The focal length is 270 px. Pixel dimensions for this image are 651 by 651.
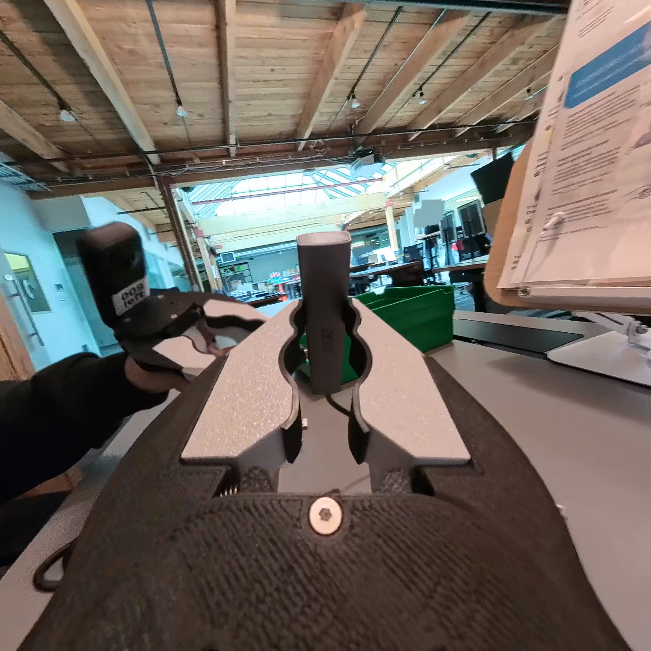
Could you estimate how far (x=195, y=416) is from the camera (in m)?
0.072

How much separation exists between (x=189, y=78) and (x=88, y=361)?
4.419 meters

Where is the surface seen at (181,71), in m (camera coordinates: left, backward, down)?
(1.658, -3.154, -2.935)

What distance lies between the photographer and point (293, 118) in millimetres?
4515

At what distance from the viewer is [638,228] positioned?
0.239 metres

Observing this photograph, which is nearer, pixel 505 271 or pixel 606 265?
pixel 606 265

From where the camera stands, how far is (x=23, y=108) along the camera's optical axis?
10.314 ft

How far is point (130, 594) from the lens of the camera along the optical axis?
0.041 m

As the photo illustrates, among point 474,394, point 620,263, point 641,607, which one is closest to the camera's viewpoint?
point 641,607

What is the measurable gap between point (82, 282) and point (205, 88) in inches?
140.24

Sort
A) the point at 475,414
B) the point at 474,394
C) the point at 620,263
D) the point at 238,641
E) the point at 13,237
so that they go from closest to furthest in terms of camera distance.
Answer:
the point at 238,641
the point at 475,414
the point at 620,263
the point at 474,394
the point at 13,237

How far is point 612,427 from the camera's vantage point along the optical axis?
0.746 ft

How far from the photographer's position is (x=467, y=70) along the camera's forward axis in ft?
14.014

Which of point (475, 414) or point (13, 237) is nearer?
point (475, 414)

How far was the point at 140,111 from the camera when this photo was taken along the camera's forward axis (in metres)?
3.627

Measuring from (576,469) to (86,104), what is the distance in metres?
5.156

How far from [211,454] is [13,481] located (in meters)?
0.396

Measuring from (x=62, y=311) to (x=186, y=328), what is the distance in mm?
5257

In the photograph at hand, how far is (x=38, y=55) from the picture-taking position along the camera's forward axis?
2.602 meters

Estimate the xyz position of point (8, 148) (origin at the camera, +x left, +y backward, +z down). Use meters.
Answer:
(4.120, -3.555, -2.310)

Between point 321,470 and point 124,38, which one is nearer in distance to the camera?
point 321,470

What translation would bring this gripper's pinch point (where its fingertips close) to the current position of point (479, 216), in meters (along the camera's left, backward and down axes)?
(-1.420, -2.359, -0.991)

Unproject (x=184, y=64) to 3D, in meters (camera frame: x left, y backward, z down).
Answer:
(1.583, -3.069, -2.936)

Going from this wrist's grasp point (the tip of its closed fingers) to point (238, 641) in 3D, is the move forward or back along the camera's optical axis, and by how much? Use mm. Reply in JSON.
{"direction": "back", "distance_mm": 116}

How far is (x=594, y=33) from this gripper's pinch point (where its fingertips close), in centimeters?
48.4

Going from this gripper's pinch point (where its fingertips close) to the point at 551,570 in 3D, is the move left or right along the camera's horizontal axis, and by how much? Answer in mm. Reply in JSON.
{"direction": "right", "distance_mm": 39}

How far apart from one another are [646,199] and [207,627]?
392 millimetres
